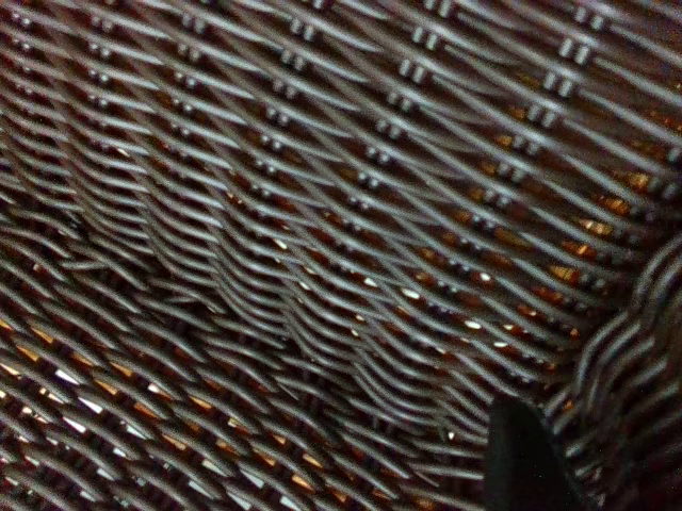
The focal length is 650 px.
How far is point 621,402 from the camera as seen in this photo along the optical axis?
0.474ft

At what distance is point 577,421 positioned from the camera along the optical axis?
0.520 feet

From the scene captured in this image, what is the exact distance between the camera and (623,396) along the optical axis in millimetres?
144
